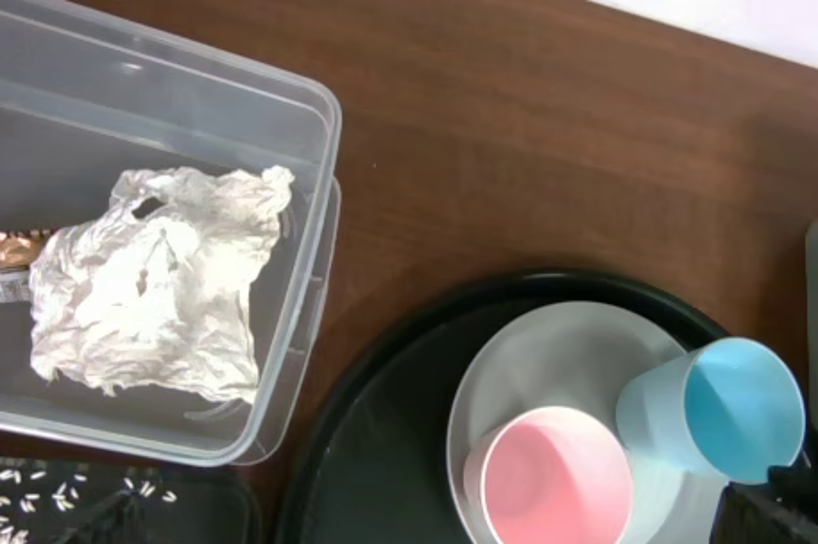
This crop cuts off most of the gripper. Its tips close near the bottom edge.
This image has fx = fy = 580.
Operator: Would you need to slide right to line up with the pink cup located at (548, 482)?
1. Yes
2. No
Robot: 1
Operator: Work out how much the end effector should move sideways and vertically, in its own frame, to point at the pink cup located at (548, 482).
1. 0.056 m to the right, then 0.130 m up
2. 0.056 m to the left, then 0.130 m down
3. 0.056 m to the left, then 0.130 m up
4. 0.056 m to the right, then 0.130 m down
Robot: 4
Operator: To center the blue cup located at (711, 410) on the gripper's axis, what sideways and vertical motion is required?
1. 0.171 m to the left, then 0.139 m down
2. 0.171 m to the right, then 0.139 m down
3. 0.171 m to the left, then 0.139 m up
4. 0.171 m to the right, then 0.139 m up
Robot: 2
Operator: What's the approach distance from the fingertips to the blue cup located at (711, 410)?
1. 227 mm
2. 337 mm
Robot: 1
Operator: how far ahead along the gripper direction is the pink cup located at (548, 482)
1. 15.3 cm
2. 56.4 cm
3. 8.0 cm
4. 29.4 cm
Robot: 1
